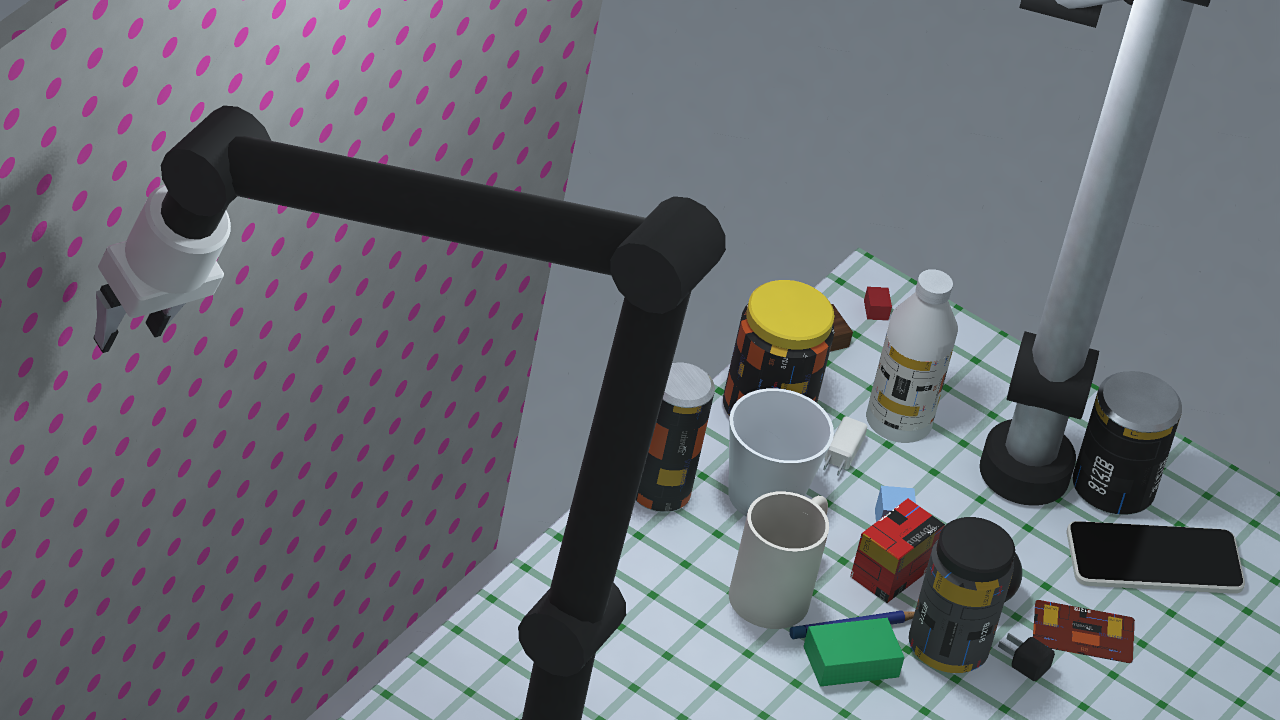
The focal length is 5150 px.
[request] Tell me how far it is between the jar near <781, 342> and the can near <677, 439>.
[reply] About 14 centimeters
[request] What's the camera's distance to the can near <677, 439>?
[reply] About 431 centimeters
[request] The spot at pixel <867, 295> is how far from the camera?
[reply] About 459 centimeters
